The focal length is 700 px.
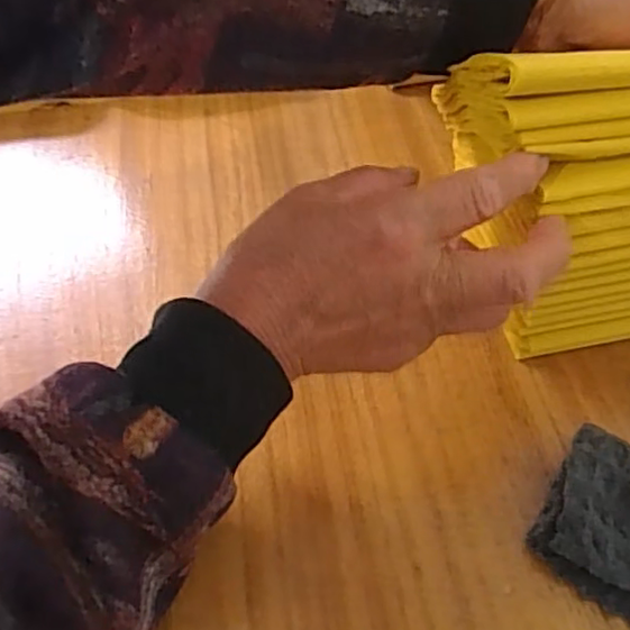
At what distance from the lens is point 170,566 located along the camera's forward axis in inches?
9.95

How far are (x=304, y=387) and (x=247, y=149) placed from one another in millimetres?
200

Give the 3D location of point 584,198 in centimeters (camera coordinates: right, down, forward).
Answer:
(11.3, -4.8, 29.1)

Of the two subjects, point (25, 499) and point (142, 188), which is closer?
point (25, 499)

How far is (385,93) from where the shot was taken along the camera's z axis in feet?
1.65

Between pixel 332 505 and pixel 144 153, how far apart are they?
0.29 metres

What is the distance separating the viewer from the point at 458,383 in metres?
0.34

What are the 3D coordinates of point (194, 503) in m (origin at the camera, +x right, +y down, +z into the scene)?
(-0.041, 0.067, 0.245)

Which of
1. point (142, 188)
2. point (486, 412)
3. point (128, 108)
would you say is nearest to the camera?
point (486, 412)

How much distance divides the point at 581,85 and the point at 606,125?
0.02m

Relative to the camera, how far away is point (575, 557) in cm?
26.8

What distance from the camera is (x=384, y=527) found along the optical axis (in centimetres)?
29.9

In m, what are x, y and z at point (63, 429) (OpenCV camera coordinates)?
(-0.081, 0.038, 0.232)

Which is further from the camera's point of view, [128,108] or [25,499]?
[128,108]

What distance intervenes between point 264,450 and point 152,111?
0.950ft

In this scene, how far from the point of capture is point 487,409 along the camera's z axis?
13.07 inches

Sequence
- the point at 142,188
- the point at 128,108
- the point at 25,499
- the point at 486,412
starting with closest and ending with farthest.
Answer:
the point at 25,499
the point at 486,412
the point at 142,188
the point at 128,108

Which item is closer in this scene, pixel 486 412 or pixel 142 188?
pixel 486 412

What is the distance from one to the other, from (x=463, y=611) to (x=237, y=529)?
0.334 feet

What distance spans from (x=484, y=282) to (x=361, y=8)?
0.13 meters

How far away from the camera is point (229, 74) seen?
31.5 centimetres

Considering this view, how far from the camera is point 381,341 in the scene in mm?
279

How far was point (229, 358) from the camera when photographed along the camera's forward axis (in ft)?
0.91
